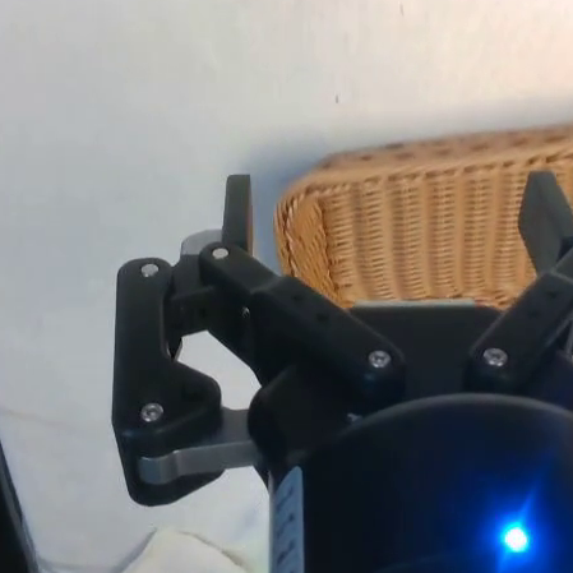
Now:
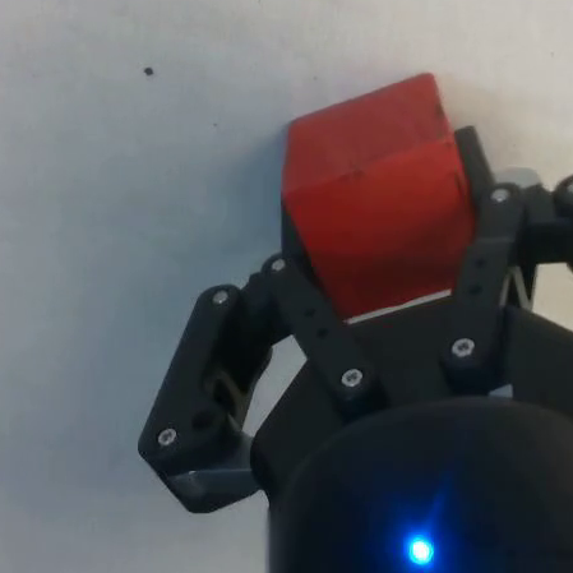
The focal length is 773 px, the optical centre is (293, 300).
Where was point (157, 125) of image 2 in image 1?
out of view
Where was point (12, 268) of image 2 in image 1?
out of view
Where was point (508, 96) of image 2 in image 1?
out of view
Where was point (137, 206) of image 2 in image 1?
out of view
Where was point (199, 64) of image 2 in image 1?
out of view
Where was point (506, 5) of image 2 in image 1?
out of view
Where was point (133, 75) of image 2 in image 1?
out of view
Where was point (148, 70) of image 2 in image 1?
out of view
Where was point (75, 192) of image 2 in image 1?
out of view
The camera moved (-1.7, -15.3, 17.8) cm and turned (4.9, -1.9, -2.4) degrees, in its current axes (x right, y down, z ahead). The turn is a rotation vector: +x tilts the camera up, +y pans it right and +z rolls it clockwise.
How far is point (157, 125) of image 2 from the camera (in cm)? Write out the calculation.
Same point in image 1: out of view, so can't triangulate
Depth ~ 25.6 cm
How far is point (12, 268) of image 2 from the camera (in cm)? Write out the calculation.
Same point in image 1: out of view, so can't triangulate
Depth ~ 29.4 cm
